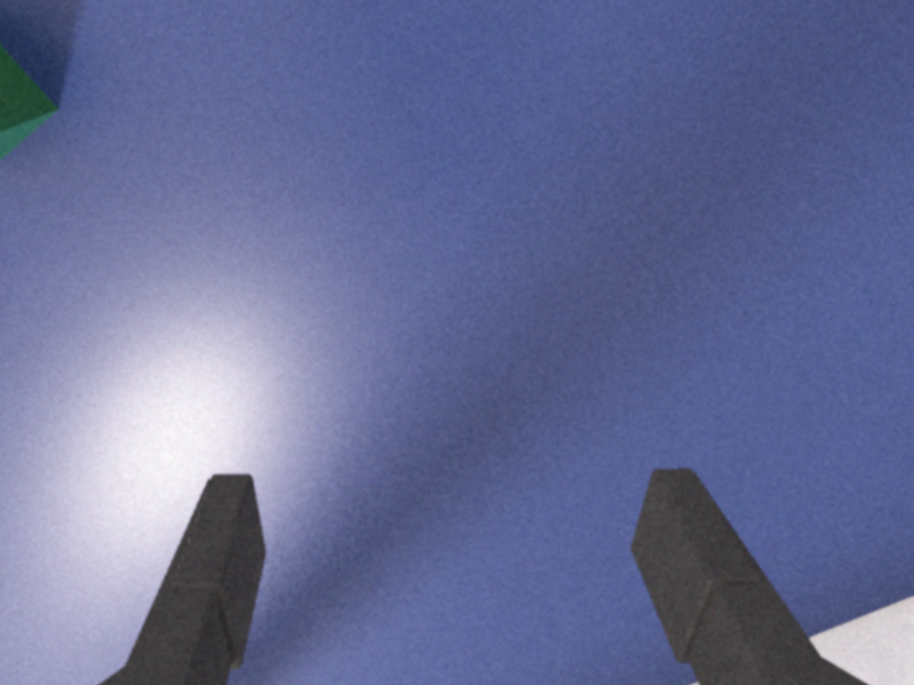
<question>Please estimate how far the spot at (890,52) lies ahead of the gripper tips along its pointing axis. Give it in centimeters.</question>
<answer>Roughly 10.4 centimeters ahead of the tips.</answer>
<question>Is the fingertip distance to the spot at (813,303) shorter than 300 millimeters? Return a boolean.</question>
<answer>true</answer>
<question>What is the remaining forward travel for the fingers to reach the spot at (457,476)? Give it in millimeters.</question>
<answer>Estimated 110 millimeters.</answer>
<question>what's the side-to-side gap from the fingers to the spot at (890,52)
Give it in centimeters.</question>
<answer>About 13.0 centimeters to the right, I think.</answer>
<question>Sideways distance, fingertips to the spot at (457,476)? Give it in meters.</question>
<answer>From here, 0.017 meters to the right.</answer>
